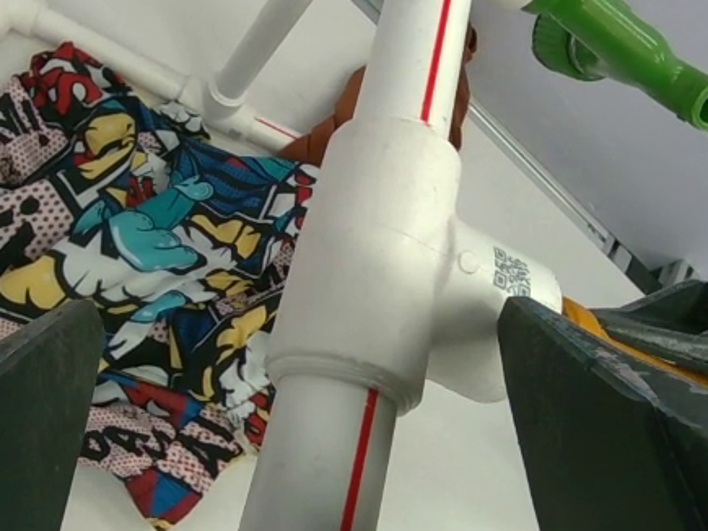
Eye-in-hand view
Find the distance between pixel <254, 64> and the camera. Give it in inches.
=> approx. 20.4 inches
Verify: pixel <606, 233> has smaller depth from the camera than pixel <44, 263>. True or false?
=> false
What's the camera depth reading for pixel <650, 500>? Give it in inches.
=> approx. 3.5 inches
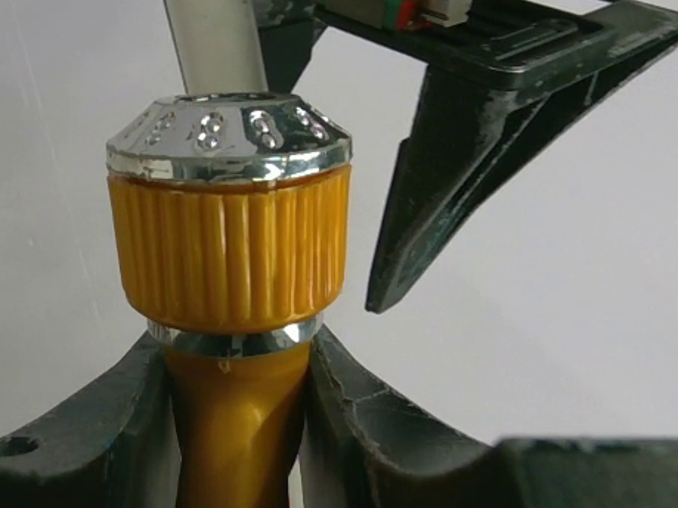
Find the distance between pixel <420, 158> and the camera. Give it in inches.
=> approx. 6.5 inches
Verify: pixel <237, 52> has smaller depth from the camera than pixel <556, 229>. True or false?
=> true
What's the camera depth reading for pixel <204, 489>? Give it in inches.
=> approx. 3.9 inches
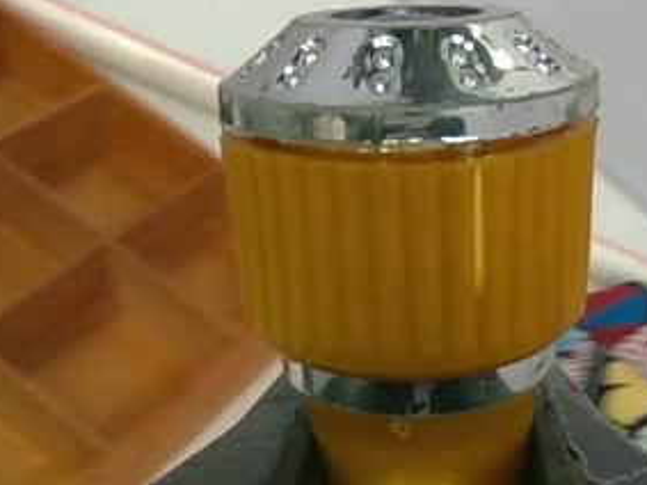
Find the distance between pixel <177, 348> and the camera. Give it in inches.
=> approx. 19.5 inches
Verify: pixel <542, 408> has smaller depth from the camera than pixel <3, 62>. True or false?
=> true
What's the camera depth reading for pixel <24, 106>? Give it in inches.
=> approx. 23.1 inches
